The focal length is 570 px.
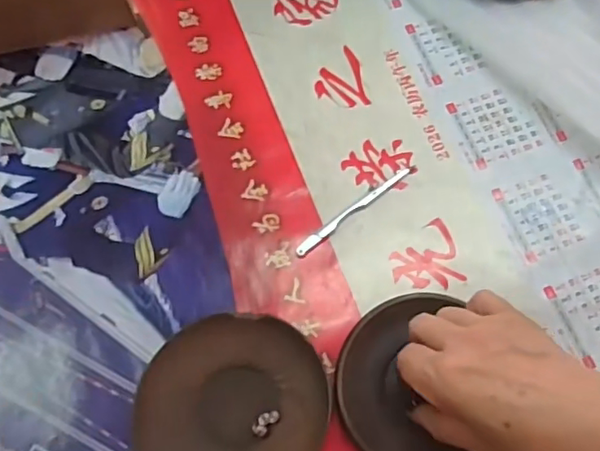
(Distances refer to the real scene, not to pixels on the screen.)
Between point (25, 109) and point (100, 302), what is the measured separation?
0.547 ft

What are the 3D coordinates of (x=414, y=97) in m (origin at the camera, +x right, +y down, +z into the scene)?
(0.092, -0.102, 0.448)

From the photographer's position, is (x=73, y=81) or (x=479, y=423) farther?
(x=73, y=81)

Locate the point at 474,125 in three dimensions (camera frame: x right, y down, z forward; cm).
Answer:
(13.7, -7.9, 43.6)

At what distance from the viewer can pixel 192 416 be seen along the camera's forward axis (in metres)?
0.36

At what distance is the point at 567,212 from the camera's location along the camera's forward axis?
1.319ft

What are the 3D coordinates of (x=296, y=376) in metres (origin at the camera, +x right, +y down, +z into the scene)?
(-0.001, 0.095, 0.362)

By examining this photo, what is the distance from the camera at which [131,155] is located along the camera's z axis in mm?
442

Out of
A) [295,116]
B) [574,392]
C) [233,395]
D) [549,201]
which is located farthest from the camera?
[295,116]

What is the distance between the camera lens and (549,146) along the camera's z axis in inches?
16.69

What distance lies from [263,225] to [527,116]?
0.736 ft

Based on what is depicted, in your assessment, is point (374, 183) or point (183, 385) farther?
point (374, 183)

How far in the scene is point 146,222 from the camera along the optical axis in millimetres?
421

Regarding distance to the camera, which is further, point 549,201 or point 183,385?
point 549,201

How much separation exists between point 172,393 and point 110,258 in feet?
0.35

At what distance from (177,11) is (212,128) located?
0.12 metres

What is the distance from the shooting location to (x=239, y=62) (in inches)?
18.50

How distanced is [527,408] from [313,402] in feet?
0.46

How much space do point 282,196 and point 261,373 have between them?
0.423 feet

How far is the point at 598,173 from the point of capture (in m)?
0.41

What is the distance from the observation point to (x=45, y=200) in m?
0.43

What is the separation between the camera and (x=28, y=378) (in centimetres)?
38.3

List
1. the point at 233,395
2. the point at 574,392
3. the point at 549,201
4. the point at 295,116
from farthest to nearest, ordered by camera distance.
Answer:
the point at 295,116
the point at 549,201
the point at 233,395
the point at 574,392
